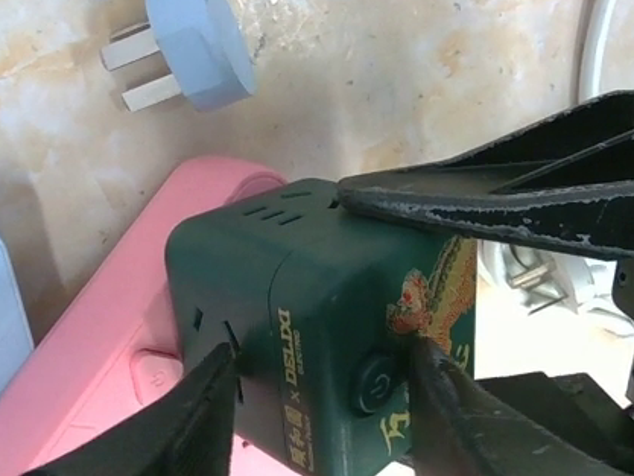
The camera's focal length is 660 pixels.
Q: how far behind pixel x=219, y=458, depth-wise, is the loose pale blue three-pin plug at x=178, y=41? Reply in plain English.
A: Along the depth axis, the loose pale blue three-pin plug at x=178, y=41 lies beyond pixel x=219, y=458 by 0.045 meters.
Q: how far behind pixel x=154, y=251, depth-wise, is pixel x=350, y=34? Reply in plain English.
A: Along the depth axis, pixel x=350, y=34 lies beyond pixel x=154, y=251 by 0.036 meters.
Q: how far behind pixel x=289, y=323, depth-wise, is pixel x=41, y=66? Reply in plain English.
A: Along the depth axis, pixel x=41, y=66 lies beyond pixel x=289, y=323 by 0.049 meters.
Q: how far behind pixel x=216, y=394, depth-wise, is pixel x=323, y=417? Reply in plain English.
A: Along the depth axis, pixel x=323, y=417 lies beyond pixel x=216, y=394 by 0.021 meters.
